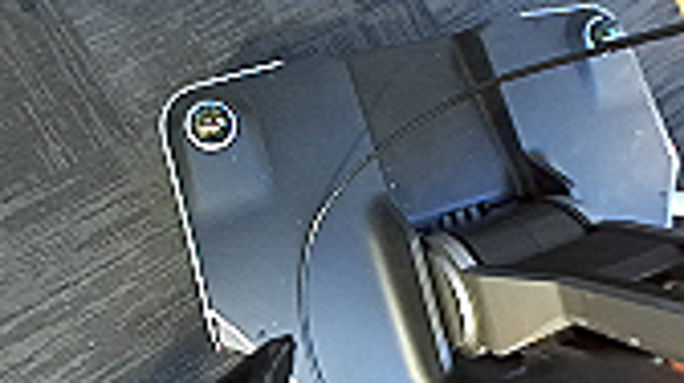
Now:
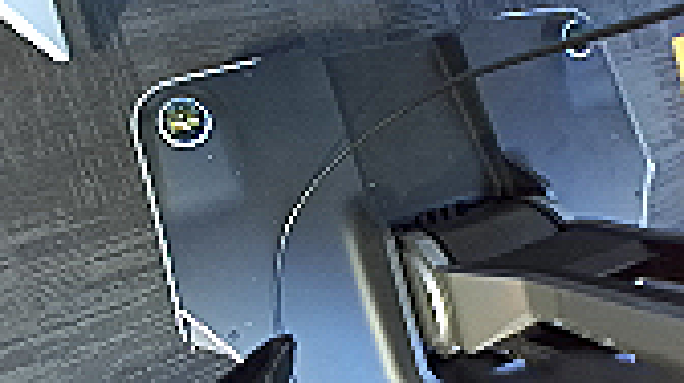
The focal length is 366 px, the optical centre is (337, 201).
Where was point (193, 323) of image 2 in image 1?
[221, 323]
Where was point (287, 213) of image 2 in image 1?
[311, 218]
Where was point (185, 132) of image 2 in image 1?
[213, 136]
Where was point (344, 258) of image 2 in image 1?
[368, 259]
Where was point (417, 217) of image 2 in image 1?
[440, 218]
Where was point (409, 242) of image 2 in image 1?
[433, 242]
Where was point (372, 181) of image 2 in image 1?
[393, 181]
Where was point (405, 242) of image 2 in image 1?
[429, 242]
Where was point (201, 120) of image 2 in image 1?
[227, 123]
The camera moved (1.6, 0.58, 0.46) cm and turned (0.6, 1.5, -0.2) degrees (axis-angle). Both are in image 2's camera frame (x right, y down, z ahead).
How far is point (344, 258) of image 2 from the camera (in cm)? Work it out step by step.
In image 1: (368, 259)
Lens distortion: small
Corrected for the turn = (368, 259) rotated by (-0.6, -1.5, 0.2) degrees = (358, 263)
Shift in x = 358 - 344 = 14 px
Pixels from centre = 358 - 337 = 21 px
Depth = (focal length · move right - pixels from centre · move ahead) / shift = (366 · 1.6 - 21 · 0.46) / 14 = (585.6 - 9.66) / 14 = 575.94 / 14 = 41.1 cm
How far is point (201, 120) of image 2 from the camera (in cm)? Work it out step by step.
In image 1: (227, 123)
Lens distortion: small
Corrected for the turn = (227, 123) rotated by (-0.6, -1.5, 0.2) degrees = (217, 126)
Shift in x = 217 - 201 = 16 px
Pixels from centre = 217 - 337 = -120 px
Depth = (focal length · move right - pixels from centre · move ahead) / shift = (366 · 1.6 - (-120) · 0.46) / 16 = (585.6 - (-55.2)) / 16 = 640.8 / 16 = 40.0 cm
